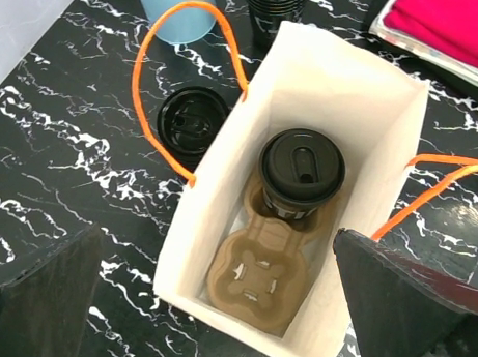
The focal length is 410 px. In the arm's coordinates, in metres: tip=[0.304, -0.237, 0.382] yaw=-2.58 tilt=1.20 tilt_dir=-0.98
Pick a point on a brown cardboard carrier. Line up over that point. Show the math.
Brown cardboard carrier: pixel (257, 285)
Where the gripper would land: (247, 299)
Offset right in the image ≈ 0.012 m
Offset up in the image ≈ 0.017 m
Image right, in the arm's axes = (cos(yaw), sin(yaw)) = (cos(-2.58), sin(-2.58)) = (-0.846, -0.533)
Image up, in the arm's axes = (-sin(yaw), cos(yaw)) = (0.533, -0.846)
Move = offset right × image right + offset up × image up = 0.012 × (-0.846, -0.533) + 0.017 × (0.533, -0.846) = (-0.001, -0.021) m
Goal = tip + move = (0.304, -0.237) + (-0.001, -0.021) = (0.303, -0.258) m
Length of the move = √((-0.001)² + (-0.021)²) = 0.021 m
Lined up already (within 0.02 m)? 0.021 ≥ 0.02, so no
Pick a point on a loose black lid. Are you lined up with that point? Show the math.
Loose black lid: pixel (191, 120)
Where the gripper would land: (247, 299)
Offset right in the image ≈ -0.066 m
Offset up in the image ≈ 0.209 m
Image right, in the arm's axes = (cos(yaw), sin(yaw)) = (cos(-2.58), sin(-2.58)) = (-0.846, -0.533)
Image up, in the arm's axes = (-sin(yaw), cos(yaw)) = (0.533, -0.846)
Move = offset right × image right + offset up × image up = -0.066 × (-0.846, -0.533) + 0.209 × (0.533, -0.846) = (0.167, -0.142) m
Goal = tip + move = (0.304, -0.237) + (0.167, -0.142) = (0.471, -0.379) m
Length of the move = √(0.167² + (-0.142)²) = 0.219 m
Lined up (within 0.02 m)? 0.219 ≥ 0.02, so no
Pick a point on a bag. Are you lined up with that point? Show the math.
Bag: pixel (364, 105)
Where the gripper would land: (247, 299)
Offset right in the image ≈ 0.104 m
Offset up in the image ≈ 0.144 m
Image right, in the arm's axes = (cos(yaw), sin(yaw)) = (cos(-2.58), sin(-2.58)) = (-0.846, -0.533)
Image up, in the arm's axes = (-sin(yaw), cos(yaw)) = (0.533, -0.846)
Move = offset right × image right + offset up × image up = 0.104 × (-0.846, -0.533) + 0.144 × (0.533, -0.846) = (-0.011, -0.177) m
Goal = tip + move = (0.304, -0.237) + (-0.011, -0.177) = (0.293, -0.414) m
Length of the move = √((-0.011)² + (-0.177)²) = 0.177 m
Lined up (within 0.02 m)? 0.177 ≥ 0.02, so no
